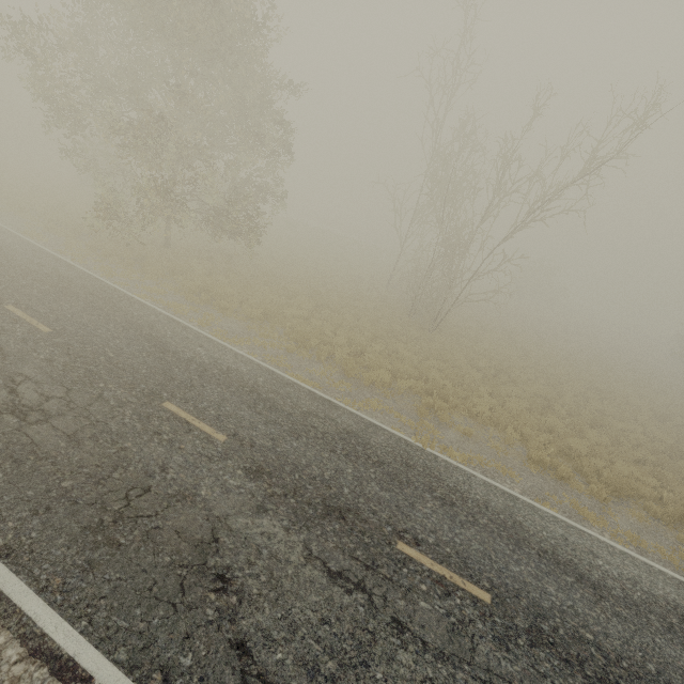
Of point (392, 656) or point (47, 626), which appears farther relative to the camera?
point (392, 656)

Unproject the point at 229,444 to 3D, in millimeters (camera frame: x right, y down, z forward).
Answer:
(-2428, 2197, 7363)

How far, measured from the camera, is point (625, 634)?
20.4 ft

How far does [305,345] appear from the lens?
530 inches

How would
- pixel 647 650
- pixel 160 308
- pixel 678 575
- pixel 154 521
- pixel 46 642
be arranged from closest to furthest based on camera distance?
pixel 46 642, pixel 154 521, pixel 647 650, pixel 678 575, pixel 160 308

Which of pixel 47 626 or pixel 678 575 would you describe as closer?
pixel 47 626

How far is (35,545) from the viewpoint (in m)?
4.73

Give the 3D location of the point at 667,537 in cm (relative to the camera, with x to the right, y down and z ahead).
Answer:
(923, 553, 970)

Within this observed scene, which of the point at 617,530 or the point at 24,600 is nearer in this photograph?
the point at 24,600

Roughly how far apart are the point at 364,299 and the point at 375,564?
17.6 meters

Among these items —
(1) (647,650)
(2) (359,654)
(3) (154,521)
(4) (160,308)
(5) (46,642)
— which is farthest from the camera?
(4) (160,308)

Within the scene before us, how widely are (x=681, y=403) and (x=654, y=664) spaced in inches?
922

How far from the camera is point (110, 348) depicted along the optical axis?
29.9ft

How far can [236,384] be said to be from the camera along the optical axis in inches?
373

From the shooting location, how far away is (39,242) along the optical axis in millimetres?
14773

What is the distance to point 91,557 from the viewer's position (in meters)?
4.80

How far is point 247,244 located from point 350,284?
8.79 metres

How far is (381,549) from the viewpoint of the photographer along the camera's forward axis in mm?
6203

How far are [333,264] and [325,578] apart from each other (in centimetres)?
2725

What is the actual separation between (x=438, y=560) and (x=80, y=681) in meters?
5.37

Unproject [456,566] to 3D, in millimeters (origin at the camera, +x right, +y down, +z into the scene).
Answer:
(2140, 4191, 6371)

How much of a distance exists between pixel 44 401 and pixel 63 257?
10221mm
